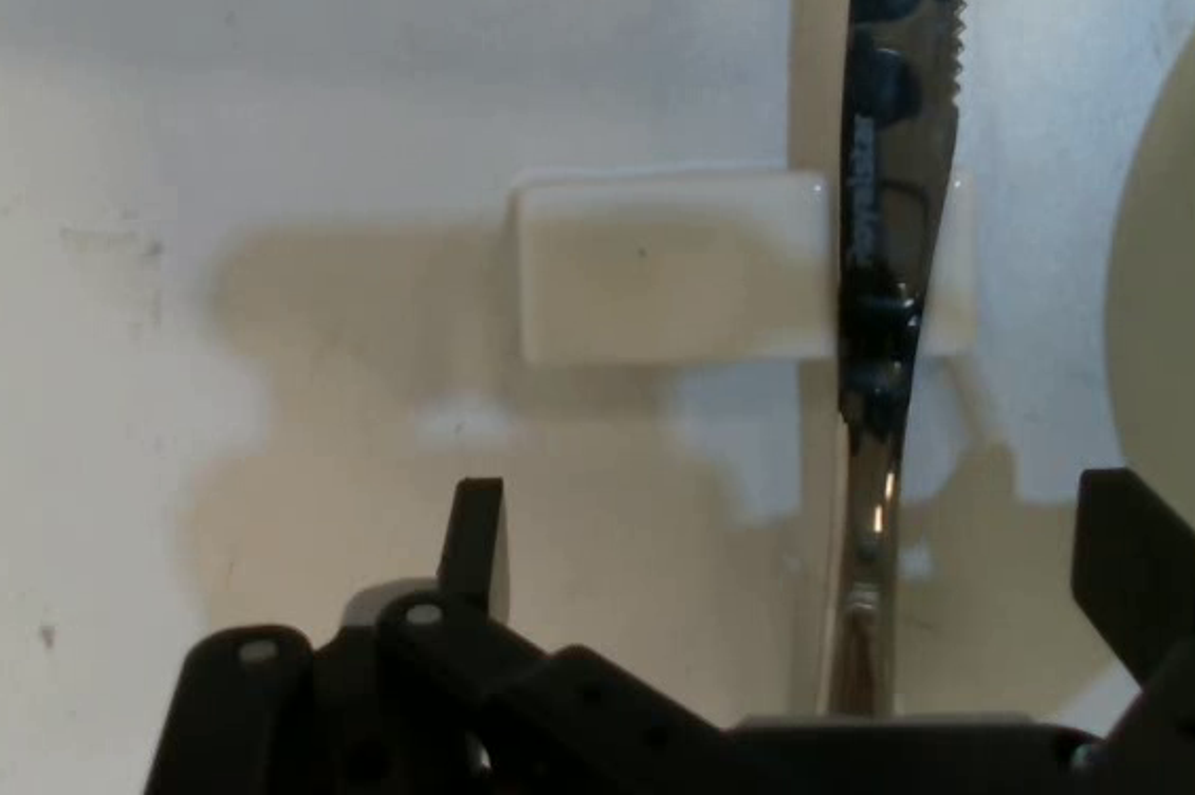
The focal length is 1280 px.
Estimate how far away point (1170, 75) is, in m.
0.215
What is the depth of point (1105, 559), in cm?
16.2
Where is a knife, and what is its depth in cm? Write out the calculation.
Pixel: (899, 117)
Opposite edges: (839, 244), (934, 249)
Span in the image = √((934 − 839)² + (249 − 244)²) = 95 px
Real span ≈ 1.5 cm
Distance = focal length × real span / span in the image = 1280 × 1.5 / 95 = 20.2 cm
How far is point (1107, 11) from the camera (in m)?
0.216
